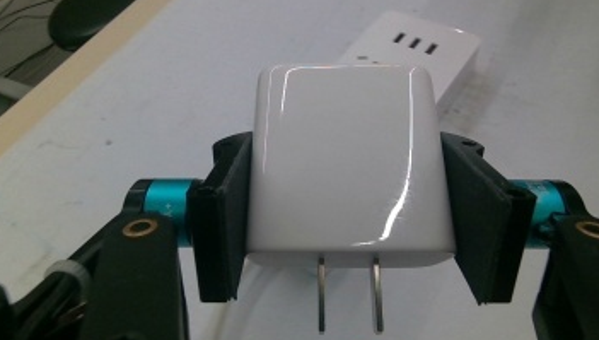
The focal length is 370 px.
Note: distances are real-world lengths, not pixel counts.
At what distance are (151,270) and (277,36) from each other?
339mm

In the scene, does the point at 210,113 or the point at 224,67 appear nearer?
the point at 210,113

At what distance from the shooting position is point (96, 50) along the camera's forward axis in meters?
0.432

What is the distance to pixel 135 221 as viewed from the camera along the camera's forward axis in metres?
0.074

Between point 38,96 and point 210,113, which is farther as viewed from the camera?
point 38,96

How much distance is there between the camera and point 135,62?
1.258ft

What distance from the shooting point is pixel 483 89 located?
286 mm

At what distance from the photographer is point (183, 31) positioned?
400 mm

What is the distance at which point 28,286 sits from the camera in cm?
26.3

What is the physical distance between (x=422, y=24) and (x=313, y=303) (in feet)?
0.754

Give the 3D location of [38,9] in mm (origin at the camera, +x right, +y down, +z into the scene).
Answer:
(-1321, -814, 1875)

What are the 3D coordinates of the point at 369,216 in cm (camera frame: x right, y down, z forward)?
(1.6, 1.1, 8.5)

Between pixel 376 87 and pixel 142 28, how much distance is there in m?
0.400

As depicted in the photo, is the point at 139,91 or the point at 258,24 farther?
the point at 258,24

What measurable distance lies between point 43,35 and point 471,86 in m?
2.037

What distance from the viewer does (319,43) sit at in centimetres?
34.9

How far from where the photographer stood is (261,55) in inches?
13.96

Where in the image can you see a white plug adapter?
(347, 164)
